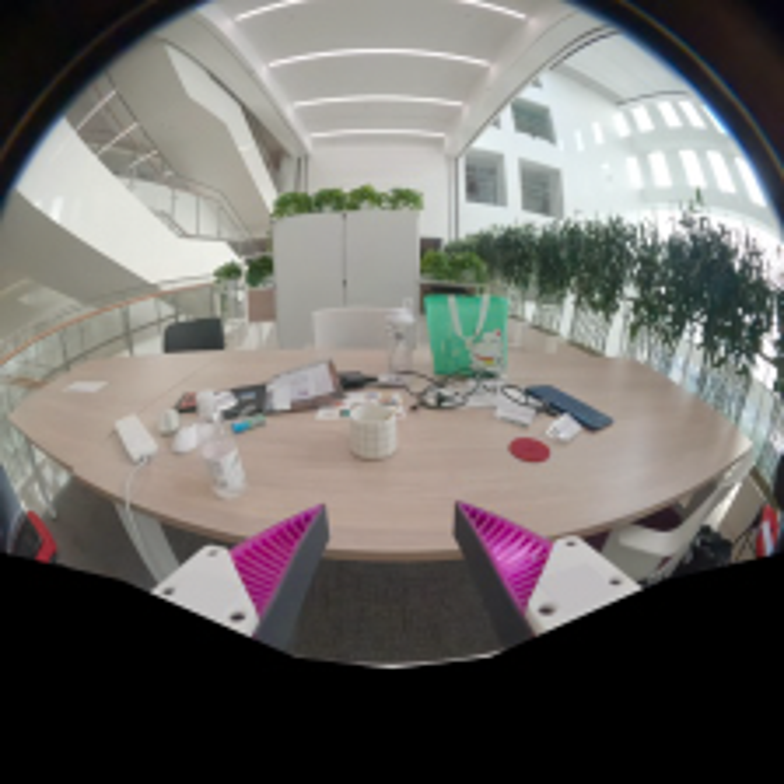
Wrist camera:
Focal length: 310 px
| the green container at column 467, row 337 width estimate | 0.23 meters |
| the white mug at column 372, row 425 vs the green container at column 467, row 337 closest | The white mug |
